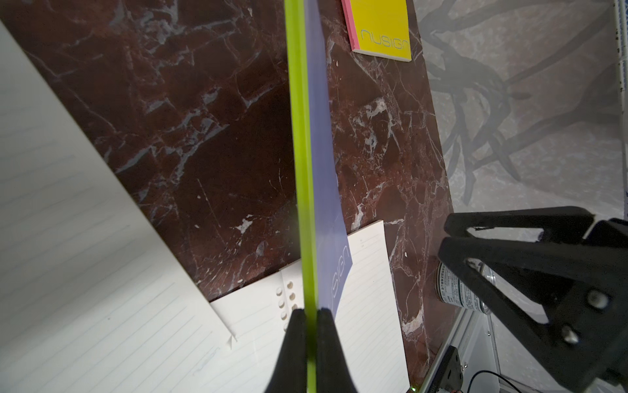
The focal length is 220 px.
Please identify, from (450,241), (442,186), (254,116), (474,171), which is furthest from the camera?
(474,171)

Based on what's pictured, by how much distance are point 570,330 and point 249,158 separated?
20.9 centimetres

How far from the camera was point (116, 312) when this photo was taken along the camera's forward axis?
118 millimetres

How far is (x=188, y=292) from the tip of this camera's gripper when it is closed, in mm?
90

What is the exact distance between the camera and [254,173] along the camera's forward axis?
177 millimetres

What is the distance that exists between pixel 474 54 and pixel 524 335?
476 millimetres

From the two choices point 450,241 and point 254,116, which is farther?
point 254,116

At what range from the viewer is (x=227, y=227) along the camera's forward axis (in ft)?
0.529

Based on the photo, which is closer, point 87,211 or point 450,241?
point 87,211

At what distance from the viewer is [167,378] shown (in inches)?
5.18

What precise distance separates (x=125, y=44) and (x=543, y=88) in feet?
1.819

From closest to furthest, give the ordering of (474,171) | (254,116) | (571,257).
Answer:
(571,257), (254,116), (474,171)

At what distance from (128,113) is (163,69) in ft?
0.116

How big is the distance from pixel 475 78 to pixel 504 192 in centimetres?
21.9

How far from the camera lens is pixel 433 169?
392mm

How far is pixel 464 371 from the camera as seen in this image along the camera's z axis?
0.410 metres

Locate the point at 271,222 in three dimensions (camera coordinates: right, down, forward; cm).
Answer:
(-3.4, 2.1, 18.4)

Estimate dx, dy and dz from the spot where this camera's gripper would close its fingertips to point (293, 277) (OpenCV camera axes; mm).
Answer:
(-16, 16, 95)

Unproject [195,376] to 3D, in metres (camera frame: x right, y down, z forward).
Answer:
(-0.075, 0.108, 0.140)

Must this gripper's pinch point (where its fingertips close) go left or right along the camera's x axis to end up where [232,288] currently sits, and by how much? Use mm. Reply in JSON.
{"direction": "left", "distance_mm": 58}

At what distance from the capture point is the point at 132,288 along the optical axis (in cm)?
12.3

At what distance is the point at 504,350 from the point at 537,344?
0.630 meters

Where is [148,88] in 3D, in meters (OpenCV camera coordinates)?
(-0.102, -0.062, 0.137)

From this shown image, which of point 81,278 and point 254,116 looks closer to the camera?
point 81,278

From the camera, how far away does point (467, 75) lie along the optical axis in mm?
429

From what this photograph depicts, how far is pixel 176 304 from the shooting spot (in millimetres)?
135

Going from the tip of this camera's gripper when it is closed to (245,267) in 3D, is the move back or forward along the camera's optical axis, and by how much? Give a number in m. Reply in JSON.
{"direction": "forward", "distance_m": 0.073}
